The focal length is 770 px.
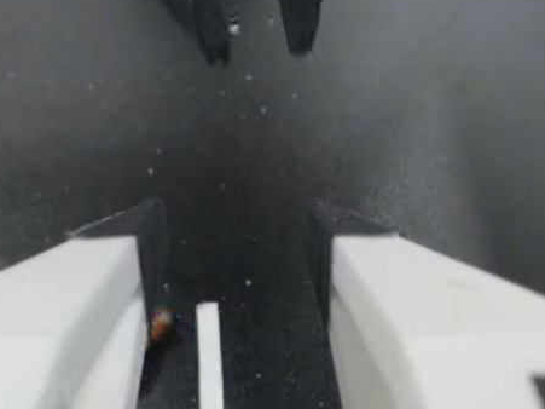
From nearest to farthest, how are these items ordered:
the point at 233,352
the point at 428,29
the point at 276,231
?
the point at 233,352 < the point at 276,231 < the point at 428,29

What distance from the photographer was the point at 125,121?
40.1 cm

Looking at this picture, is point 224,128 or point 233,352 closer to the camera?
point 233,352

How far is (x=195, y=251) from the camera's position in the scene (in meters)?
0.358

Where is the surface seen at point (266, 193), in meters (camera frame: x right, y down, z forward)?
(-0.003, -0.006, 0.376)

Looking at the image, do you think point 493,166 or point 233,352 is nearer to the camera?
point 233,352

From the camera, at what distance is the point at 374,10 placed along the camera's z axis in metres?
0.445

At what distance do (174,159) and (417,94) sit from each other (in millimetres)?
132

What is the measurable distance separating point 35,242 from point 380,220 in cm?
16.4

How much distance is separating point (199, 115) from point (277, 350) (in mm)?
137

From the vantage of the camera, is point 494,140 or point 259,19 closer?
point 494,140

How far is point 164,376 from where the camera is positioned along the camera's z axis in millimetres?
324

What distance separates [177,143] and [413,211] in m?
0.123

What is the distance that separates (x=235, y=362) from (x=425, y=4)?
0.240 metres

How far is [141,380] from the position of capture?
12.70 inches

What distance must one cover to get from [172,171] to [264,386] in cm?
12.1

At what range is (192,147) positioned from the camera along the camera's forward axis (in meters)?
0.391

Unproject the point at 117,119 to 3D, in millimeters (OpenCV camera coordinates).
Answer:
(-81, -45, 401)

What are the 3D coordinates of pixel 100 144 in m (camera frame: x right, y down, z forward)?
(-0.088, -0.031, 0.392)

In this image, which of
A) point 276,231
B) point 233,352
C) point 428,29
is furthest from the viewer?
point 428,29

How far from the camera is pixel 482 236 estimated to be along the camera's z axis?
0.363 metres

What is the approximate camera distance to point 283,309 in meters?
0.342

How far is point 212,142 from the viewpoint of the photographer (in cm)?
39.3
